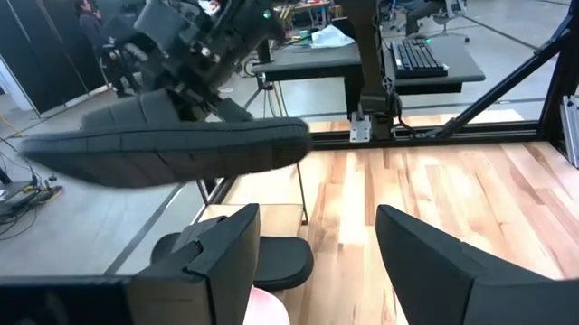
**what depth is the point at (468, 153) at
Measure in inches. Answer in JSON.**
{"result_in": 26.5}

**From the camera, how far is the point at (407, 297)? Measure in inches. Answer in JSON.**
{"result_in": 3.3}

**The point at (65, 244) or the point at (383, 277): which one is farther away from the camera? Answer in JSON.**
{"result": "point at (65, 244)"}

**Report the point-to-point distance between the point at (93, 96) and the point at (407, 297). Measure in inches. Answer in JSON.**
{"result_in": 244.9}

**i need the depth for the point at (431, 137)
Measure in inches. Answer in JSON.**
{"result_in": 28.3}

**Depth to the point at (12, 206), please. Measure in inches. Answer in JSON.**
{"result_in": 96.1}

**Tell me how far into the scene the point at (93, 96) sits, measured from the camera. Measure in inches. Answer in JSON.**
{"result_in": 199.6}

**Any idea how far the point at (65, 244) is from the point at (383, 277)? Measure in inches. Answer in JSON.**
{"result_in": 93.7}

